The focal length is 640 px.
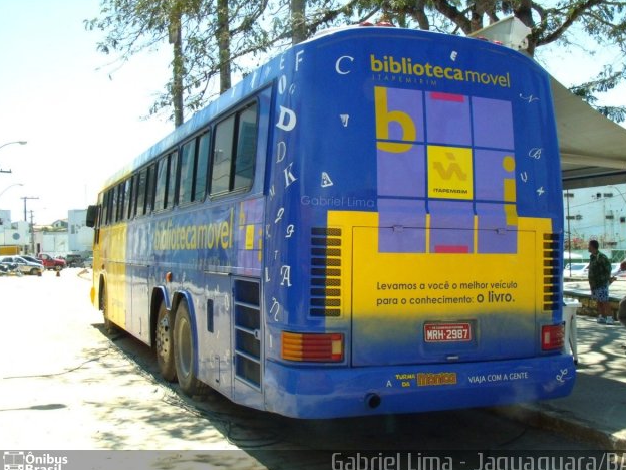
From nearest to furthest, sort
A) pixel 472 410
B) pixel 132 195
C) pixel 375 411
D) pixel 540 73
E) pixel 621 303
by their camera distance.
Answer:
pixel 375 411
pixel 540 73
pixel 472 410
pixel 621 303
pixel 132 195

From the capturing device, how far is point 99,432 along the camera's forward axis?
6118 millimetres

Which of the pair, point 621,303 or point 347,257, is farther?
point 621,303

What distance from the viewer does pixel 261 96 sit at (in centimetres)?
530

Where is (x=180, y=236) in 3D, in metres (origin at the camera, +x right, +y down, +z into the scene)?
(-1.55, 0.02, 7.43)

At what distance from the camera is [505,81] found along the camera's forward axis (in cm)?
539

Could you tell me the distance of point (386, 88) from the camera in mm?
4925

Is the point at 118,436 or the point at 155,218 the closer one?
the point at 118,436

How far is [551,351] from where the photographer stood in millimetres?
5324

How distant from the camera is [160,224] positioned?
8.41m

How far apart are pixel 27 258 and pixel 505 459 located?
61901 mm

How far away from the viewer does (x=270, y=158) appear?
500cm

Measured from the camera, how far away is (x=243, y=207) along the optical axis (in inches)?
215

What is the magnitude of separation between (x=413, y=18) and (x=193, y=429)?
913cm

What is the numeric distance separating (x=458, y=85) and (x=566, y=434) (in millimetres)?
3255

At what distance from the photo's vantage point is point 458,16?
1145cm

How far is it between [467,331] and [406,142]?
1.56 m

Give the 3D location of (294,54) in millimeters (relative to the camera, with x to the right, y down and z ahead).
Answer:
(-143, -1390, 4928)

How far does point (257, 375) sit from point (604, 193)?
7594 cm

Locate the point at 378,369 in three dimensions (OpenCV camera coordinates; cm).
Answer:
(48, 98, 467)

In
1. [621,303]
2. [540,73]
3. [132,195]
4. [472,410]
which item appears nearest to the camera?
[540,73]

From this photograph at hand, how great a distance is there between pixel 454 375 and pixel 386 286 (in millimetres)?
859
